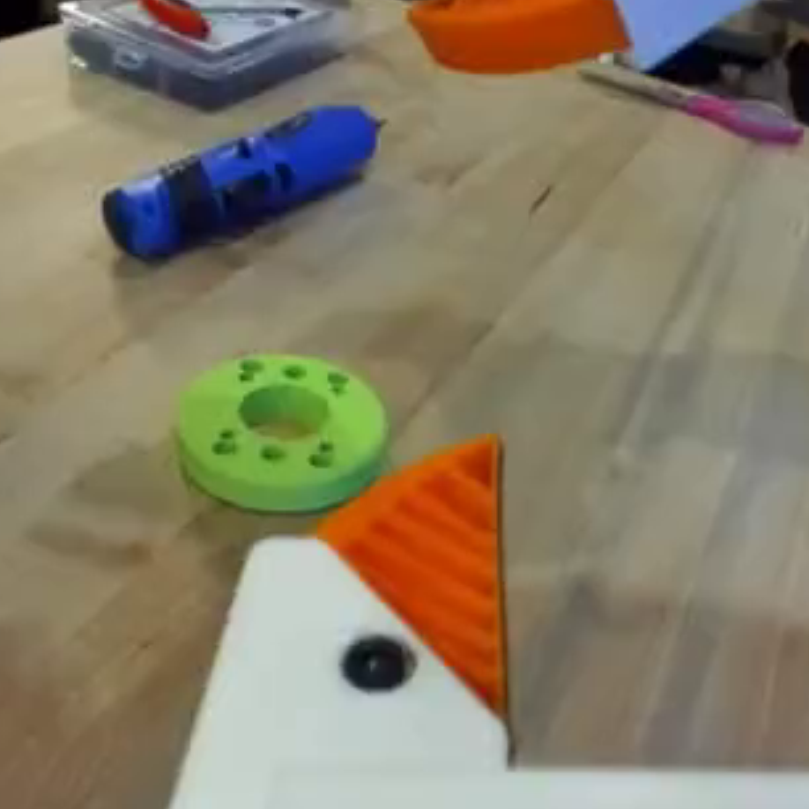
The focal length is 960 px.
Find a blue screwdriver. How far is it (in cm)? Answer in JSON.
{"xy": [223, 189], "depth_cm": 53.2}
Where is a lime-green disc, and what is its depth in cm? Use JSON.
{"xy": [281, 413], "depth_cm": 42.6}
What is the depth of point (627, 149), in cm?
77.9
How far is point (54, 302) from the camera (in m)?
0.471
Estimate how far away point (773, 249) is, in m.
0.681
